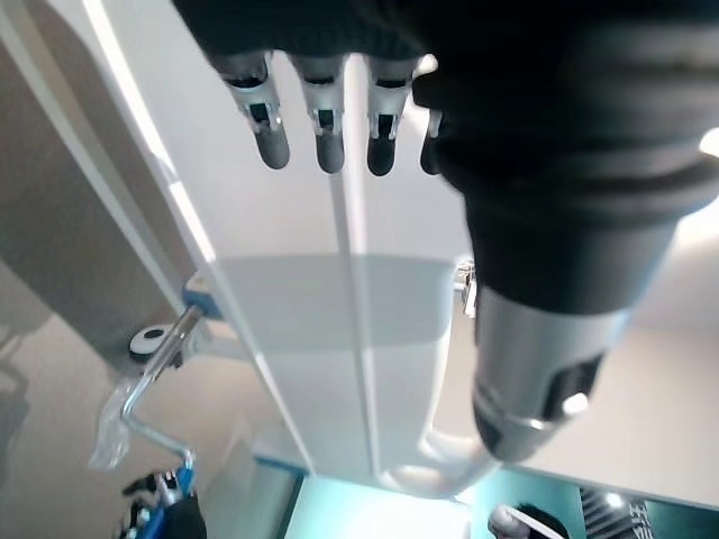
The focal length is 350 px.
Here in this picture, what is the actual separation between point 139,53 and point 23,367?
65.0cm

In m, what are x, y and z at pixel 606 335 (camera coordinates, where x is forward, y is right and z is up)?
(0.070, 0.047, -0.009)

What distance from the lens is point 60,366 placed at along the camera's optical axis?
63.9 centimetres

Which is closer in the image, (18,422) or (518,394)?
(518,394)

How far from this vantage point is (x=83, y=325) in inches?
26.25

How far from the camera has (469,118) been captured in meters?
0.056

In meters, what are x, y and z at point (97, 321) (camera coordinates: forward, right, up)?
(0.688, -0.528, -0.062)

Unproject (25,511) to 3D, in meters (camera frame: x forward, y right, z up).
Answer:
(0.616, -0.611, -0.395)

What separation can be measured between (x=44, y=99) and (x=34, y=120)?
101 mm

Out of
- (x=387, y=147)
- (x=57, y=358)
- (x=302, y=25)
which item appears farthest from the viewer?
(x=57, y=358)

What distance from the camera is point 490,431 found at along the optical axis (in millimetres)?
100

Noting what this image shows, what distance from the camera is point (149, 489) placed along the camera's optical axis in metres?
0.416

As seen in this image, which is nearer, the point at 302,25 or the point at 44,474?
the point at 302,25

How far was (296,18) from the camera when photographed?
0.067 meters

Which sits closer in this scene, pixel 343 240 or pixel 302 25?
pixel 302 25

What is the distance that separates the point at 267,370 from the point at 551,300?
0.386 meters

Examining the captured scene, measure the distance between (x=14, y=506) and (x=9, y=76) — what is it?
0.701m

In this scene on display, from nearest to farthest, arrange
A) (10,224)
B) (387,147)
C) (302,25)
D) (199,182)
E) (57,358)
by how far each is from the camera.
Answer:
(302,25), (387,147), (199,182), (10,224), (57,358)

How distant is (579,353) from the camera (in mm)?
72

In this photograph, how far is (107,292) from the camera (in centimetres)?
69.8

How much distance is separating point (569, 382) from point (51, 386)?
2.751 ft

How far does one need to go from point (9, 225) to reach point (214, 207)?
526mm

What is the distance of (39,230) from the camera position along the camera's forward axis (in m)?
0.580
